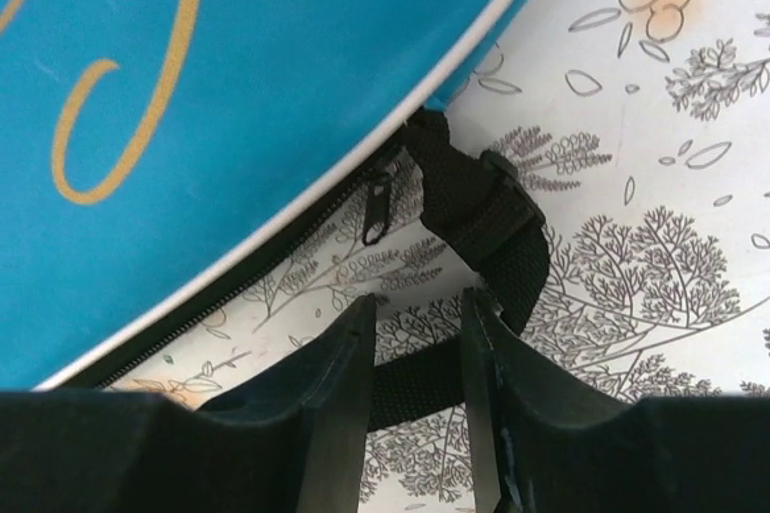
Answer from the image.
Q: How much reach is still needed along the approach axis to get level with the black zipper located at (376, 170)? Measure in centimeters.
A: 1.6 cm
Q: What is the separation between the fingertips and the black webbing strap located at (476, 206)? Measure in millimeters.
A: 36 mm
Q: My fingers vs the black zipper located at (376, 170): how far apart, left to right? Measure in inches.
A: Left: 0.4 in
